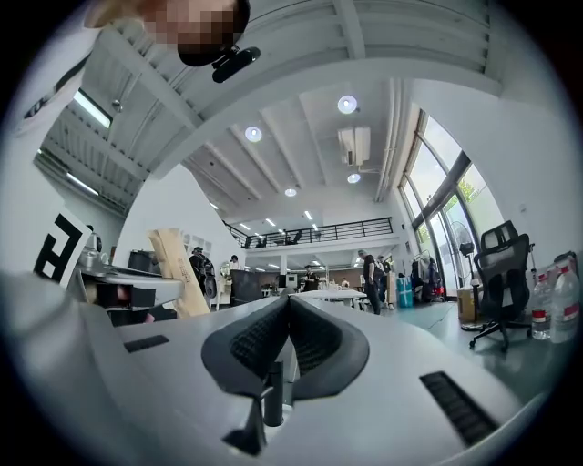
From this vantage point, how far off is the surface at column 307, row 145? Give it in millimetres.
4762
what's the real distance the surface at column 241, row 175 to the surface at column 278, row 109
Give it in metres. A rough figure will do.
3.34
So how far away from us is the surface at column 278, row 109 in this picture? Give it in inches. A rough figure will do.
141
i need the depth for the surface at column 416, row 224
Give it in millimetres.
3753
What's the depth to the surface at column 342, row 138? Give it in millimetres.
3735
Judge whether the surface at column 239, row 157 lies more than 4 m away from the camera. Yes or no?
Yes
